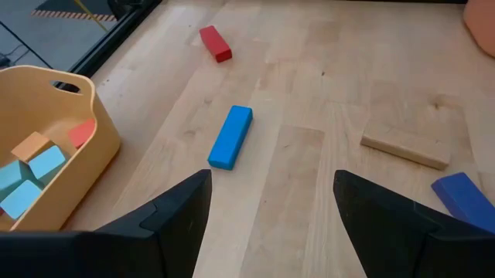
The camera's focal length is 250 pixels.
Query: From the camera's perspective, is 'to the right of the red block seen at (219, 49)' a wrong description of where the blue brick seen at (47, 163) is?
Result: yes
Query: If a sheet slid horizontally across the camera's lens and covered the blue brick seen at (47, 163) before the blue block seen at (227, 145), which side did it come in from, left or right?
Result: left
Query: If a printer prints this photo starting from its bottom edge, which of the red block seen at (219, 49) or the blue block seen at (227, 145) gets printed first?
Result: the blue block
